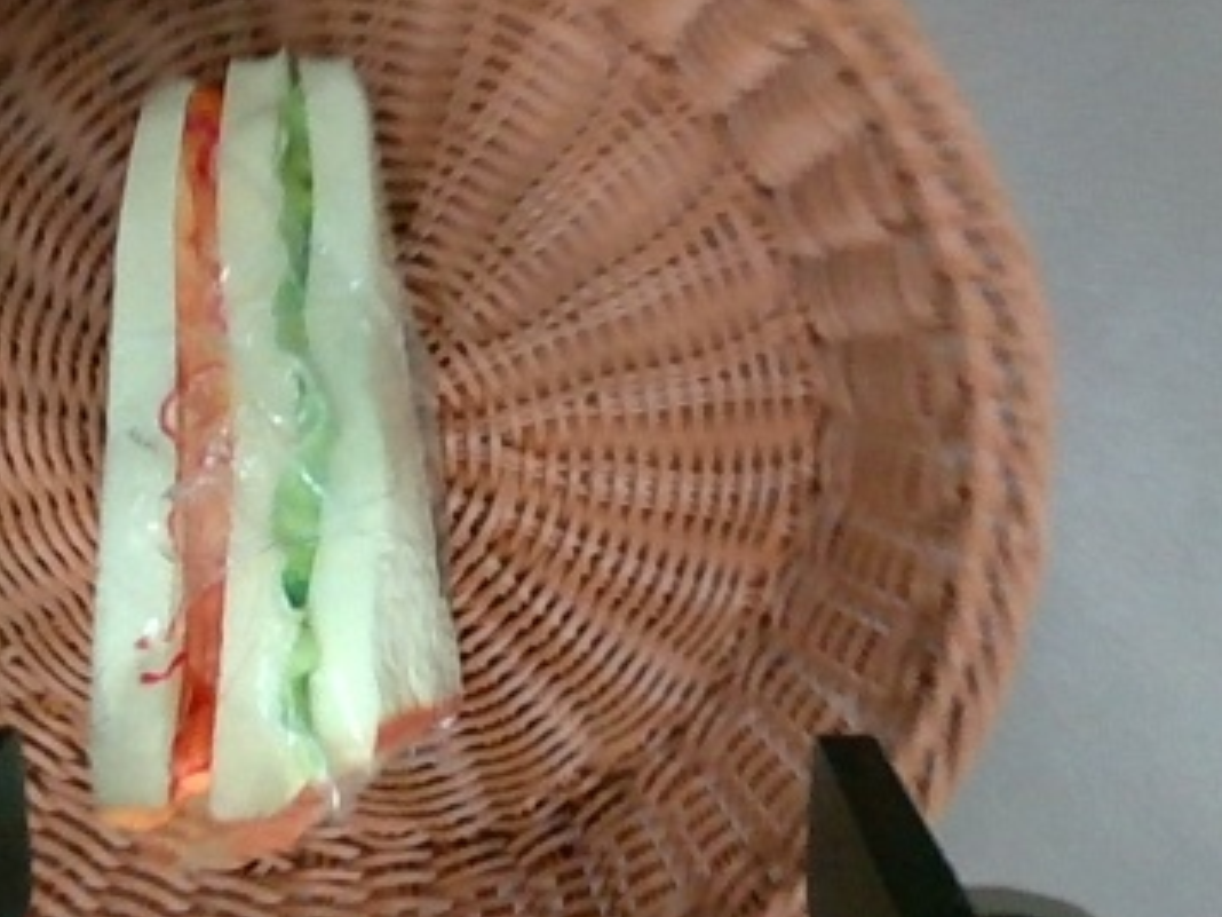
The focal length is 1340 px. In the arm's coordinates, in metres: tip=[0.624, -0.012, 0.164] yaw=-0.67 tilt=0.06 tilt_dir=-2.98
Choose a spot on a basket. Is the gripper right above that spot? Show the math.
Basket: pixel (719, 276)
Spot straight below the gripper: (495, 422)
Offset right in the image ~ 0.050 m
Offset up in the image ~ 0.033 m
Image right, in the arm's axes = (cos(yaw), sin(yaw)) = (cos(-0.67), sin(-0.67)) = (0.784, -0.621)
Image up, in the arm's axes = (-sin(yaw), cos(yaw)) = (0.621, 0.784)
Move = offset right * image right + offset up * image up = 0.050 * (0.784, -0.621) + 0.033 * (0.621, 0.784) = (0.060, -0.005) m
Target = tip + move = (0.624, -0.012) + (0.060, -0.005) = (0.684, -0.017) m
Distance to move = sqrt(0.060**2 + (-0.005)**2) = 0.060 m
Lined up (within 0.02 m)? 0.060 >= 0.02, so no
